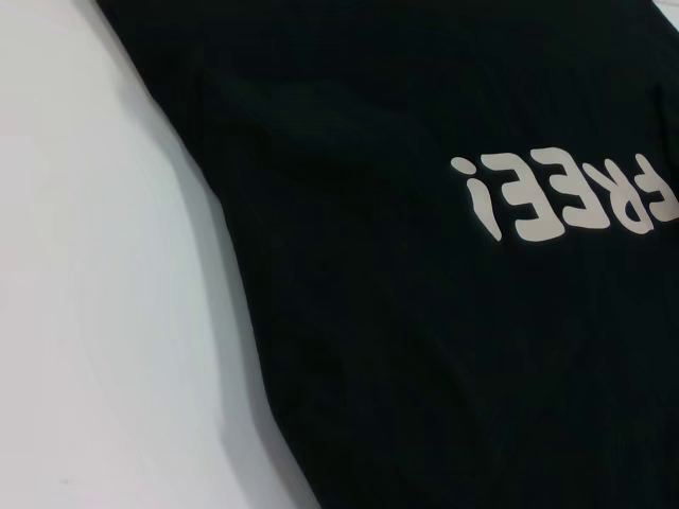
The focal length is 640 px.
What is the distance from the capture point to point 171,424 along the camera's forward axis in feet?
0.639

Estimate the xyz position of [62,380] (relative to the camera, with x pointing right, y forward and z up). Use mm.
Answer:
(-78, 188, -35)

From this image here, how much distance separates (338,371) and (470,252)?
9.8 cm

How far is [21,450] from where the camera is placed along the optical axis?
174 millimetres

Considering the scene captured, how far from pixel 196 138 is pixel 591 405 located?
0.196 metres

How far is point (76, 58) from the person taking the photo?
255 mm

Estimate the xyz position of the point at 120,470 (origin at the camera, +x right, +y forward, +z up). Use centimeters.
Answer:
(-5.9, 18.2, -5.9)

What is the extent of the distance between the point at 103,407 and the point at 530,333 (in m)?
0.176

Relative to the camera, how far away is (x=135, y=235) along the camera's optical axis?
0.224 meters

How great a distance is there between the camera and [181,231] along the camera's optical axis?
0.233m

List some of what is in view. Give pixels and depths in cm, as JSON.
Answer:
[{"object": "shirt", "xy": [424, 371], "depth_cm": 23.7}]

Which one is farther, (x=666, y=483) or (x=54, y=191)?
(x=666, y=483)

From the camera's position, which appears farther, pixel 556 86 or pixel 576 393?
pixel 556 86

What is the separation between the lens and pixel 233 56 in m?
0.287

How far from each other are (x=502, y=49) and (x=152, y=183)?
0.264 m

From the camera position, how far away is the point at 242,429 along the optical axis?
203 mm

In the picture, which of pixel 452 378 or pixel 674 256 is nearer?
pixel 452 378

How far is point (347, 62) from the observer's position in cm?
32.9
